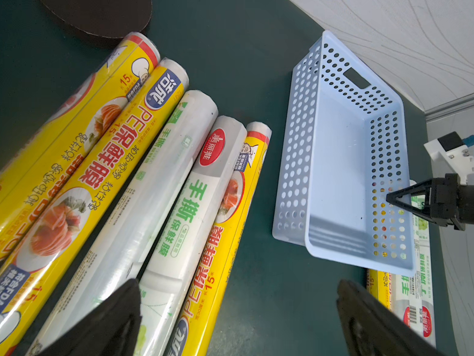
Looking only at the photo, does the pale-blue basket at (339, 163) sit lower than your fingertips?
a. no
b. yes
a
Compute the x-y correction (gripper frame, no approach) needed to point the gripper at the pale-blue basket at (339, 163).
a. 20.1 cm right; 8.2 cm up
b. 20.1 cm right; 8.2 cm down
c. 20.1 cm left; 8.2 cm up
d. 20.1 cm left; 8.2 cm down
b
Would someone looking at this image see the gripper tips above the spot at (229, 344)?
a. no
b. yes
b
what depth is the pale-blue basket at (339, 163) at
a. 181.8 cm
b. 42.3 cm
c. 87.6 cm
b
